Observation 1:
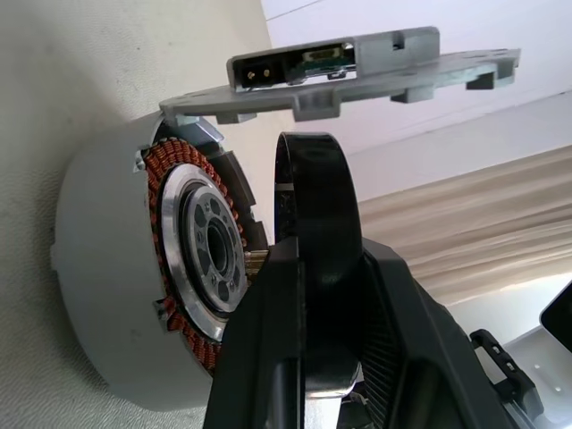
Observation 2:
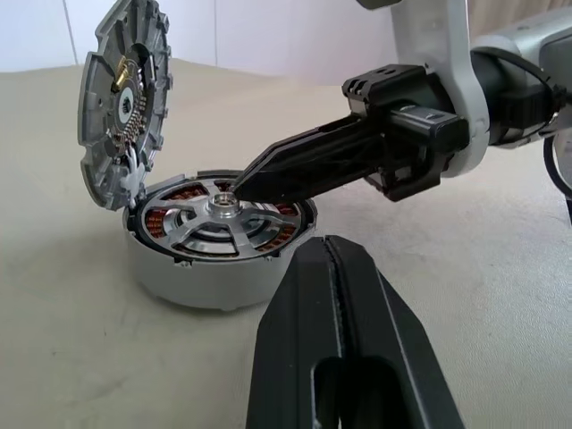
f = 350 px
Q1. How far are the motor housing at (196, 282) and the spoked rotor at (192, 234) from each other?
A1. Roughly 2.6 centimetres

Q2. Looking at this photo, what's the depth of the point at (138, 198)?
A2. Roughly 17.5 centimetres

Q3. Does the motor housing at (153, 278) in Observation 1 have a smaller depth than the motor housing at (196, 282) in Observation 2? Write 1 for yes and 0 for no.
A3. 1

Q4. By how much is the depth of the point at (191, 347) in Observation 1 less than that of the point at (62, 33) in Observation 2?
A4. 52.6 centimetres

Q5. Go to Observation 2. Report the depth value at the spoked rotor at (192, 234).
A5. Roughly 16.0 centimetres

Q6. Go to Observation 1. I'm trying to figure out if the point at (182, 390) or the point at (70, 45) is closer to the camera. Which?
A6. The point at (182, 390)

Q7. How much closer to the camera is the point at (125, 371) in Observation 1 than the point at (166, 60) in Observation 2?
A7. 9.1 centimetres

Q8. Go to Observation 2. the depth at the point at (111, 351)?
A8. Roughly 13.6 centimetres

